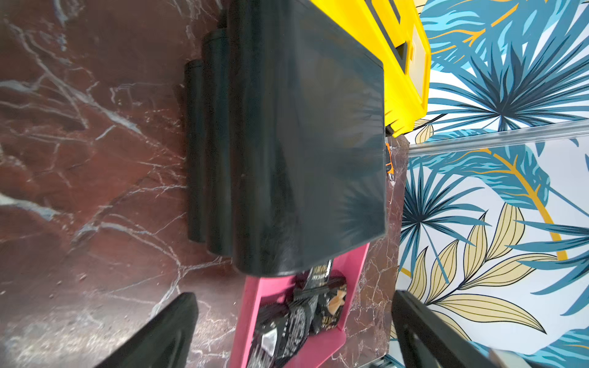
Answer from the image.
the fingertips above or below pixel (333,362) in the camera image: above
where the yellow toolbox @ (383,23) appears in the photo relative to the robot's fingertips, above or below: above
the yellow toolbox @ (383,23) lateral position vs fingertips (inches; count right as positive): 4.7
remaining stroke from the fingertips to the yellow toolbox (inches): 10.6
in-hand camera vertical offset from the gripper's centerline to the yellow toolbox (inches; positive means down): -5.6
